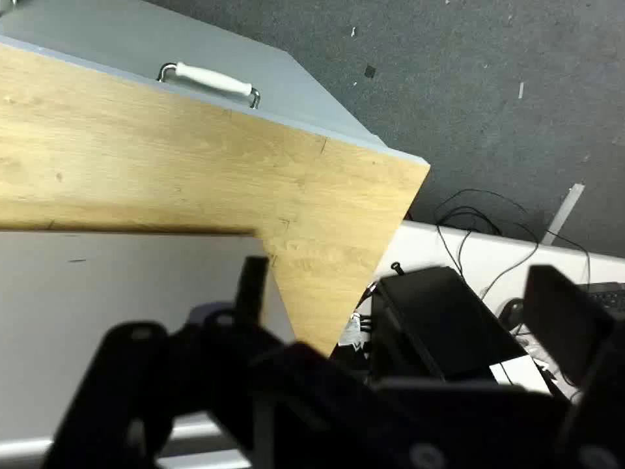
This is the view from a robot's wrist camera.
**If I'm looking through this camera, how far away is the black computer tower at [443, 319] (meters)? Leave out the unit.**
0.717

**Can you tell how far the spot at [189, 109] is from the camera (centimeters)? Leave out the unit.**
45.9

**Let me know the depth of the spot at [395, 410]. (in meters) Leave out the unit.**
0.078

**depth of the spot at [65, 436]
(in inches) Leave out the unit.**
3.1

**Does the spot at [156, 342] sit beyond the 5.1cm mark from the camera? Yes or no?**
yes

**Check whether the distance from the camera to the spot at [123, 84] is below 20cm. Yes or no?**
no

